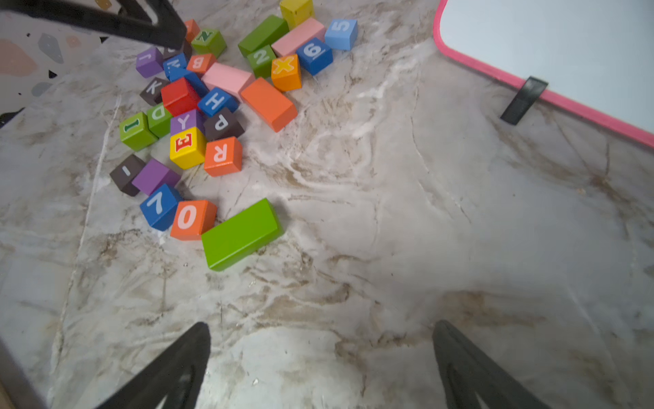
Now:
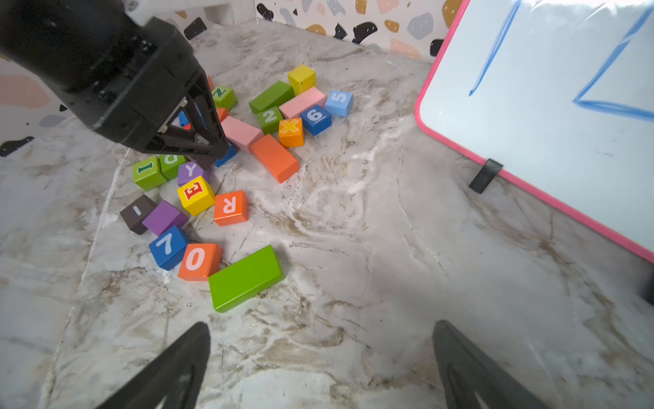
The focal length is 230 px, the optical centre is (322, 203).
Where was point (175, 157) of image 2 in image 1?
[162, 112]
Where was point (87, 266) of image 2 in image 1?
[84, 230]
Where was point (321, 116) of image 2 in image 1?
[320, 50]
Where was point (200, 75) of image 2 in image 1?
moved
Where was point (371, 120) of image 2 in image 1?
[380, 50]
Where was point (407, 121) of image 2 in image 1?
[424, 47]
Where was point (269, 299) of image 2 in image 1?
[267, 256]
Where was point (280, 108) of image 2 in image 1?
[273, 46]
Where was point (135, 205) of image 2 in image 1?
[124, 165]
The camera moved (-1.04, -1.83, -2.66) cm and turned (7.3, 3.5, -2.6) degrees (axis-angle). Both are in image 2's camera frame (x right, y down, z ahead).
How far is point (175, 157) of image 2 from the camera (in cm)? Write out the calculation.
Same point in image 1: (162, 112)
Lens distortion: small, but non-square pixels can throw off triangulation
Estimated depth ≈ 28.3 cm
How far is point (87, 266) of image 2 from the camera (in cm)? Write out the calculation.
Same point in image 1: (84, 230)
Lens distortion: small
With the camera's turn undone = (84, 230) rotated by (-7.3, -3.5, 2.6) degrees = (45, 251)
Disparity in x = 45 − 87 = -42 px
Pixels from centre = 45 − 322 = -277 px
Depth = (focal length × move right − pixels from centre × move ahead) ÷ disparity = (230 × (-1.04) − (-277) × (-2.66)) ÷ (-42) = (-239.2 − 736.82) ÷ (-42) = -976.02 ÷ (-42) = 23.2 cm
